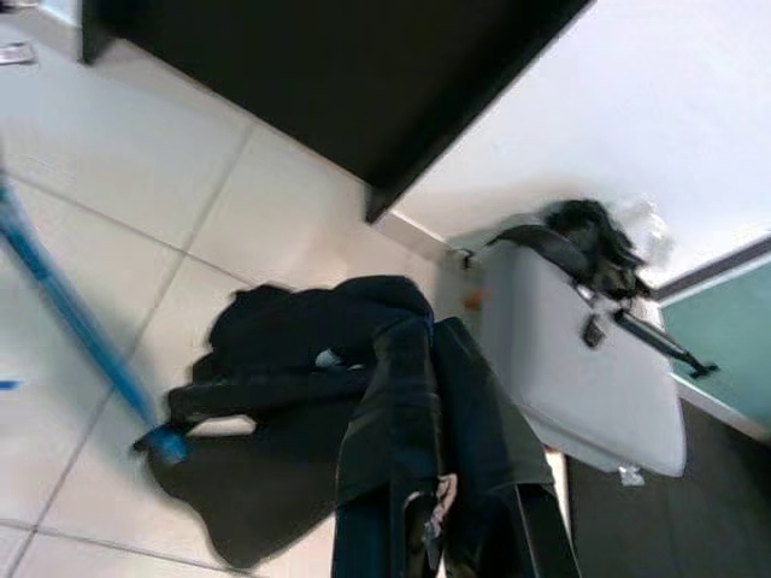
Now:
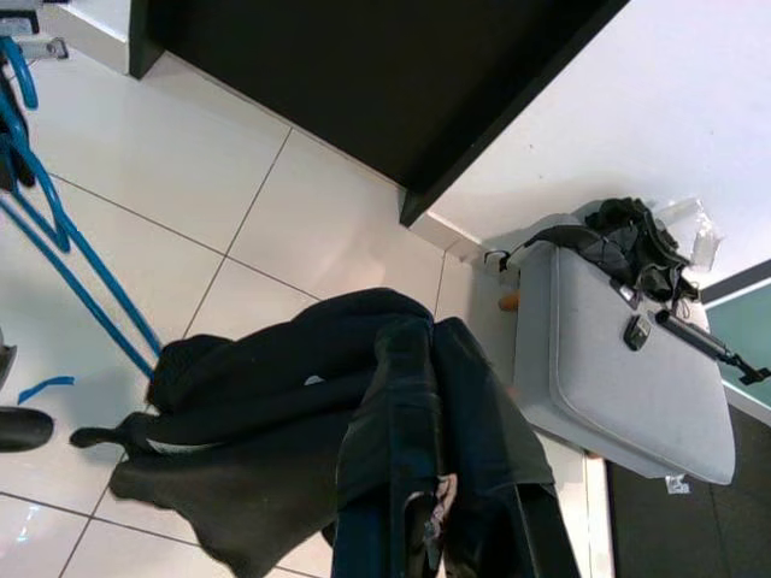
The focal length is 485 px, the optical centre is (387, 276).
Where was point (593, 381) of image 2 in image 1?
[552, 378]
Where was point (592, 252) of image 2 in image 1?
[552, 252]
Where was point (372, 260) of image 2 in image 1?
[336, 258]
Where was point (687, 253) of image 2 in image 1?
[641, 253]
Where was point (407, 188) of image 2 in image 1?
[372, 185]
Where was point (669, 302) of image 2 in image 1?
[625, 301]
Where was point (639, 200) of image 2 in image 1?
[596, 202]
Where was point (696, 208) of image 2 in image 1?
[649, 210]
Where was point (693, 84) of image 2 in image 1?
[648, 90]
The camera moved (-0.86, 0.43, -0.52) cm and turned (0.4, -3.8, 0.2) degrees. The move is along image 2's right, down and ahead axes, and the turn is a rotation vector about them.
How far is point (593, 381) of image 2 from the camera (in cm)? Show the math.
In image 1: (552, 378)
Lens distortion: small
With the camera's turn undone = (552, 378) rotated by (-0.4, 3.8, -0.2) degrees = (589, 384)
Shift in x = 589 − 593 = -4 px, too small to triangulate
Depth ≈ 91.8 cm
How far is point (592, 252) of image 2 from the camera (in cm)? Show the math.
In image 1: (552, 252)
Lens distortion: small
With the camera's turn undone = (552, 252) rotated by (-0.4, 3.8, -0.2) degrees = (589, 254)
Shift in x = 589 − 592 = -3 px, too small to triangulate
Depth ≈ 105.8 cm
